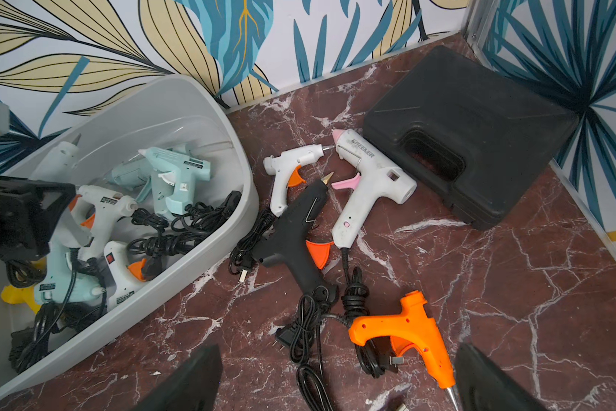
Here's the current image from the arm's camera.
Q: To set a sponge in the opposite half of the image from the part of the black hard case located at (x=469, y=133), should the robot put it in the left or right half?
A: left
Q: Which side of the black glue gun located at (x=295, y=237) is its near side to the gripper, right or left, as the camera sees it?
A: right
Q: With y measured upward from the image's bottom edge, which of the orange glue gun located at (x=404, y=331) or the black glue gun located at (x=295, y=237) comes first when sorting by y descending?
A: the black glue gun
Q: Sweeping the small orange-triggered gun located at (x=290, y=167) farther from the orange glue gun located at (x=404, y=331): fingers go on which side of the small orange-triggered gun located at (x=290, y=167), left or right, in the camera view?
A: right
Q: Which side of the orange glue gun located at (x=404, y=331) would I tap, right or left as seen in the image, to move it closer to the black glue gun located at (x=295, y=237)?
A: right
